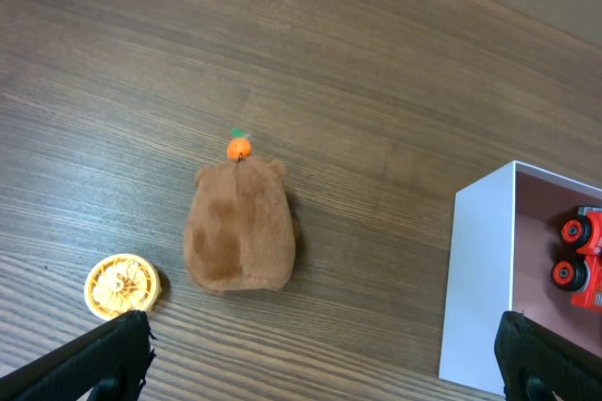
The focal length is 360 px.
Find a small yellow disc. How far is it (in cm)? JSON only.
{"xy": [122, 285], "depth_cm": 27.4}
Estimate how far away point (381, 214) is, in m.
0.37
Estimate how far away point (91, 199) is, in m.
0.31
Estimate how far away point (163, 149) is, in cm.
33.6
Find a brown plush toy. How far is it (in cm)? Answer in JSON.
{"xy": [239, 234], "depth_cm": 25.3}
